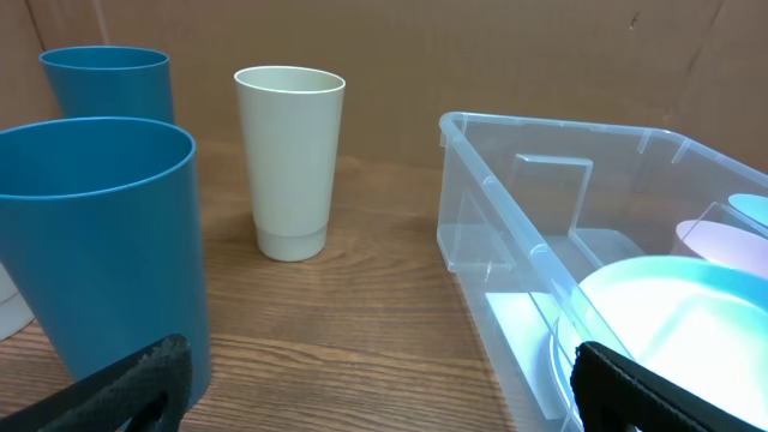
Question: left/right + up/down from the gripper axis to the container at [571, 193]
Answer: right 8.3 inches, down 3.9 inches

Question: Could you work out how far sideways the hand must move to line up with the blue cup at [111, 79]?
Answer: left 8.1 inches

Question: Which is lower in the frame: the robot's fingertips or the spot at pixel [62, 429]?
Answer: the spot at pixel [62, 429]

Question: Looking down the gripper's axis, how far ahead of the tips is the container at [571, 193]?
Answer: ~13.3 inches

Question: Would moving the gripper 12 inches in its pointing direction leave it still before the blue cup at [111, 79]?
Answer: no

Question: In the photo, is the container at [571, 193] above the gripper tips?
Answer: yes

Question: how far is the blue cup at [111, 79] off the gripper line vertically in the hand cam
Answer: up 1.5 inches

